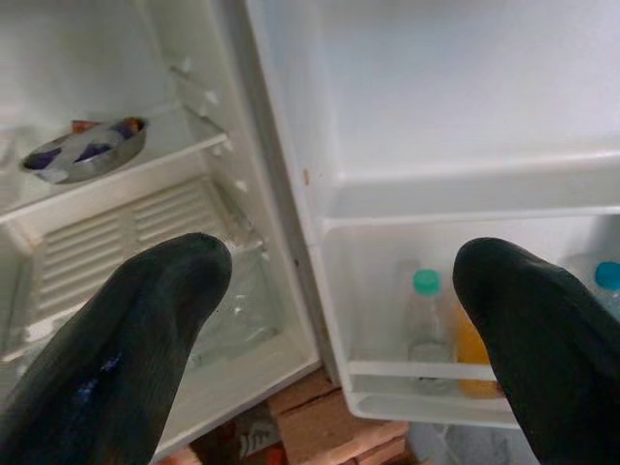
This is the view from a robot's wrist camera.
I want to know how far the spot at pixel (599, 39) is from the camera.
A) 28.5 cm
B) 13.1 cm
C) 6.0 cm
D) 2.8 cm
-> A) 28.5 cm
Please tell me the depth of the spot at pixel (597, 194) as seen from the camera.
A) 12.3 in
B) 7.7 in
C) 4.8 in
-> A) 12.3 in
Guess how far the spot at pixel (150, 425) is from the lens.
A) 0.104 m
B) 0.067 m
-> B) 0.067 m
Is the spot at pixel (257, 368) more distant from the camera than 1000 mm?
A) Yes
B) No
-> B) No
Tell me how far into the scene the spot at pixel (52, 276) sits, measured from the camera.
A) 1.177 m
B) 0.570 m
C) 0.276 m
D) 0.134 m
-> B) 0.570 m
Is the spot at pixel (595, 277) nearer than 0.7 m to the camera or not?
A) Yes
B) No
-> A) Yes
